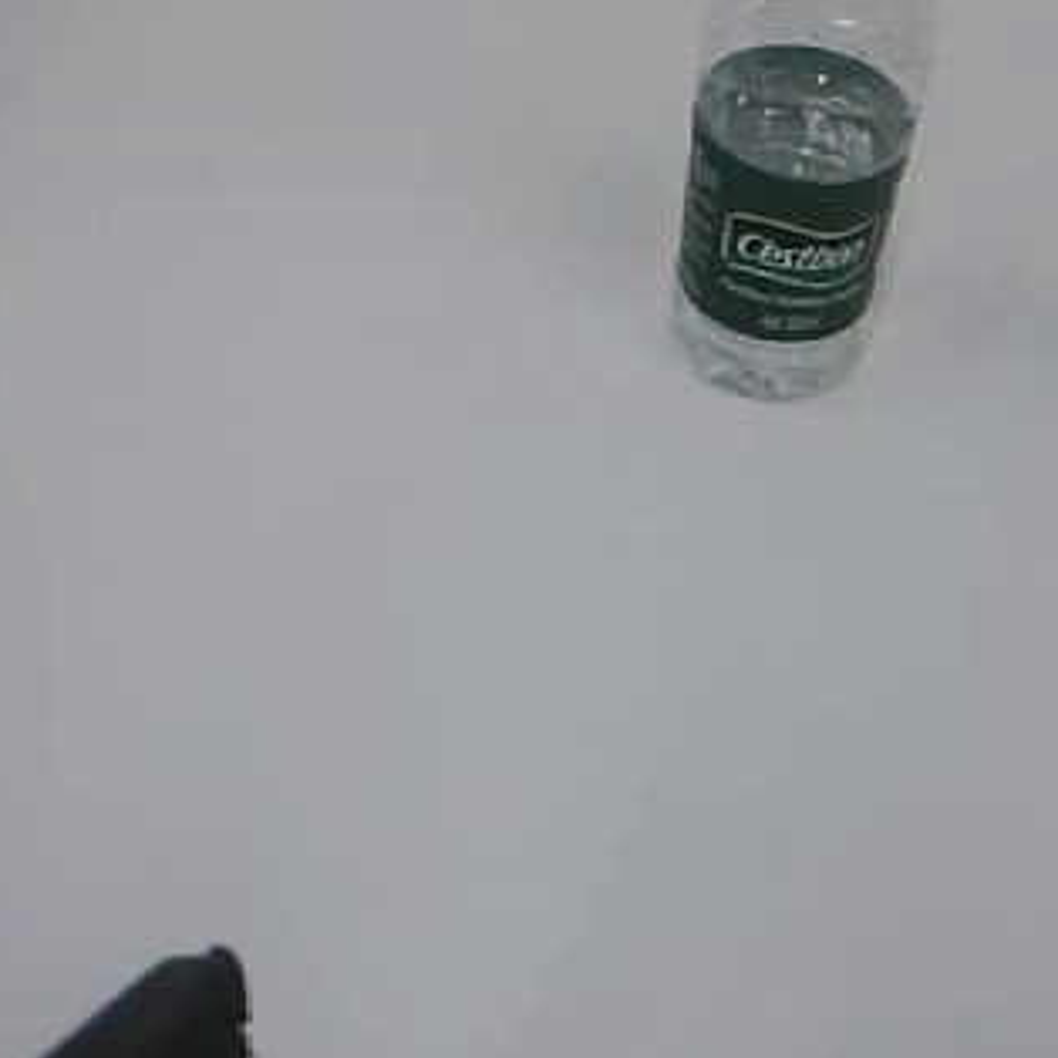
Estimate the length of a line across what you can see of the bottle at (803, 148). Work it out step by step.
Physical size ≈ 5.8 cm
Opposite edges: (690, 128), (909, 168)
Apparent size = √((909 - 690)² + (168 - 128)²) = 223 px
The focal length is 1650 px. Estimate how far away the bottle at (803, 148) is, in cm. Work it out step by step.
Distance from the camera = focal length × physical size / apparent size = 1650 × 5.8 / 223 = 42.9 cm
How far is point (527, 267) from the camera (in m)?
0.508
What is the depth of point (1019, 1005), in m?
0.372
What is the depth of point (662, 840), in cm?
39.0
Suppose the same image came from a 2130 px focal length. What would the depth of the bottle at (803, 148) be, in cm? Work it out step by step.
Distance from the camera = focal length × physical size / apparent size = 2130 × 5.8 / 223 = 55.4 cm
